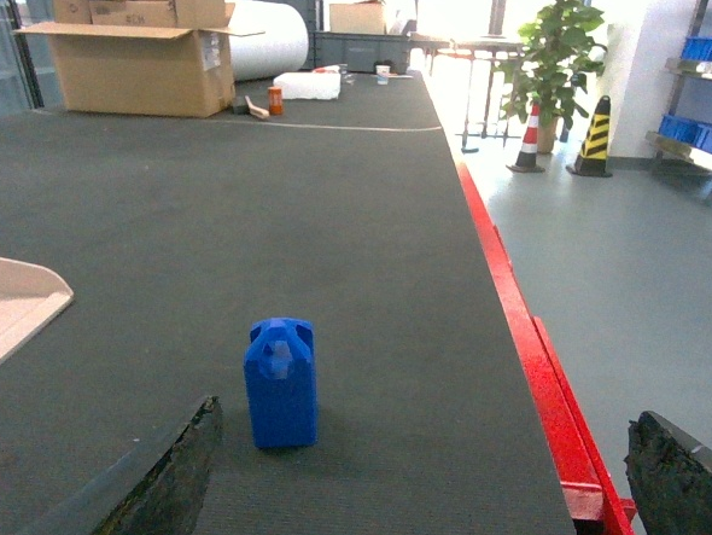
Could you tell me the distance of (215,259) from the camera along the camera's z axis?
64.7 centimetres

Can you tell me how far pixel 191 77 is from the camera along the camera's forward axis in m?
1.46

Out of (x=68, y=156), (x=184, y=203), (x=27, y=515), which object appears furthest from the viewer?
(x=68, y=156)

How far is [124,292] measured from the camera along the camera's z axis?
1.836 feet

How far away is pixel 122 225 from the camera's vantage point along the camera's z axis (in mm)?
747

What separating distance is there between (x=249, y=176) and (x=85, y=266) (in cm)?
42.0

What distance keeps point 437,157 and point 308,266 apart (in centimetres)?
61.5

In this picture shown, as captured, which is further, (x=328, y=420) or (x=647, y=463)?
(x=328, y=420)

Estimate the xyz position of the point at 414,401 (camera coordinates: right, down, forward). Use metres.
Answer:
(0.049, 0.112, 0.398)

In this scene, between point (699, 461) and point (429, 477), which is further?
point (429, 477)

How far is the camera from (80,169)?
999 millimetres

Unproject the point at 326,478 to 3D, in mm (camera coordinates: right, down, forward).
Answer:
(-20, 145, 328)

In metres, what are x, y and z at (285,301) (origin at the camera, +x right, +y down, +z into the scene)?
(-0.079, 0.039, 0.548)

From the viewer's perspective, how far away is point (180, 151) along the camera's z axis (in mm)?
1133

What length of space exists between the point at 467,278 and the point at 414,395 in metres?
0.24

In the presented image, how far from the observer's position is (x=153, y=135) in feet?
4.20

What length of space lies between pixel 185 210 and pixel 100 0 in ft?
3.37

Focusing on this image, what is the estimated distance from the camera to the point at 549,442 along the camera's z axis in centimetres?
36.4

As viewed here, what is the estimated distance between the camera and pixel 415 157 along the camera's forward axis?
3.701 ft

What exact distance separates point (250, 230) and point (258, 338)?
439 mm

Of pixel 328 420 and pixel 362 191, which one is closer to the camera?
pixel 328 420

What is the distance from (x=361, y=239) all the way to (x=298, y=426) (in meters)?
0.40

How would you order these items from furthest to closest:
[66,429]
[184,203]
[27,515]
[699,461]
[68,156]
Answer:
[68,156] > [184,203] > [66,429] > [27,515] > [699,461]
